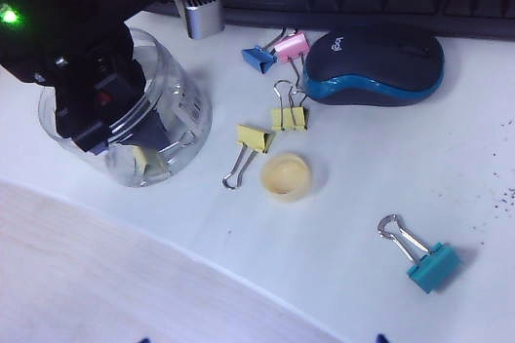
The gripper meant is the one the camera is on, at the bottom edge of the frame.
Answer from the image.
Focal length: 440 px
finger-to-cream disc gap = 20.7 centimeters
